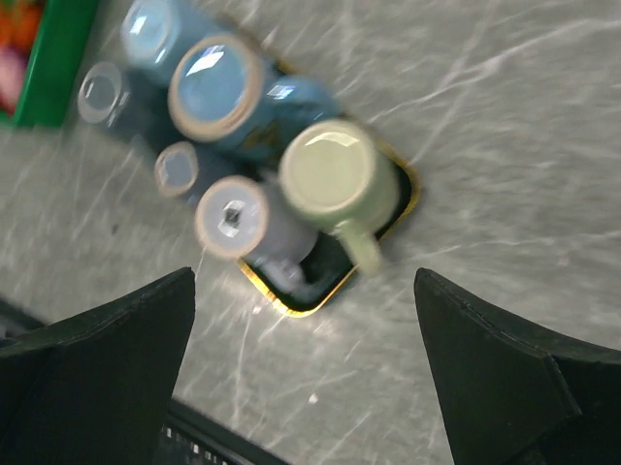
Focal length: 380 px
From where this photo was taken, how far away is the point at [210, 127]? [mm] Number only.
298
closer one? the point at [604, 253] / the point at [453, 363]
point at [453, 363]
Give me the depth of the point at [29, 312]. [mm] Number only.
516
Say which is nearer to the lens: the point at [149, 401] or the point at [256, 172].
point at [149, 401]
